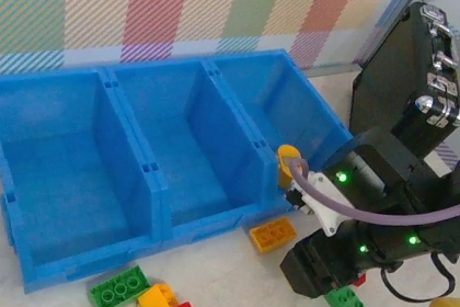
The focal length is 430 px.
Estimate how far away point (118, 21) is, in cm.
61.7
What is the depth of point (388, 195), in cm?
38.5
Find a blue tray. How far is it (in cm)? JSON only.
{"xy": [127, 161], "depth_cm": 51.4}
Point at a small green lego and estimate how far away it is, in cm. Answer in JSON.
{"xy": [107, 296], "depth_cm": 48.0}
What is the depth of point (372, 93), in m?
0.732
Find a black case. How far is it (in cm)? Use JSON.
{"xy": [404, 88], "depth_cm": 60.3}
